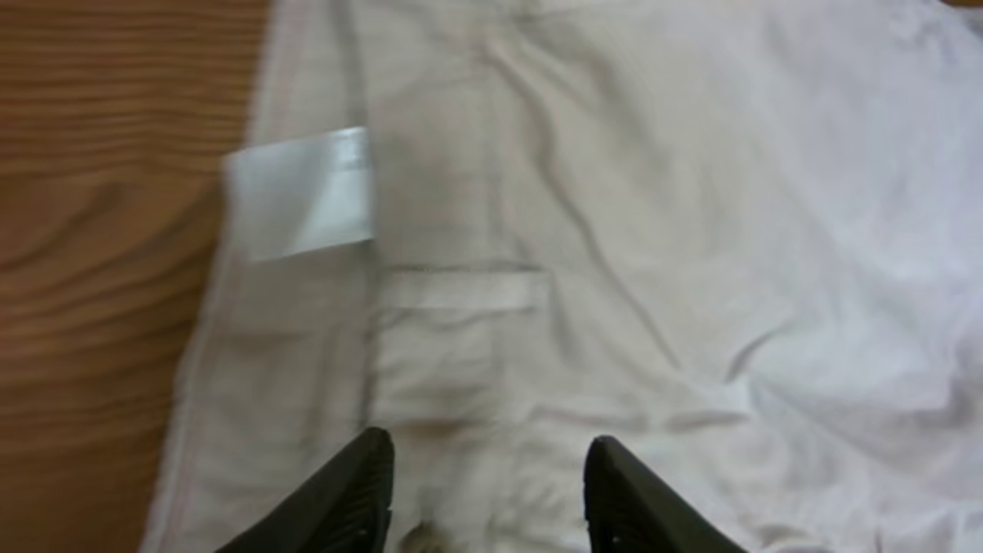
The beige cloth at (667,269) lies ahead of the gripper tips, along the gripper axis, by 102 mm.
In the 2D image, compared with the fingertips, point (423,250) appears higher.
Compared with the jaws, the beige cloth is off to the right.
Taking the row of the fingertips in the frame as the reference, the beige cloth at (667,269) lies above it.
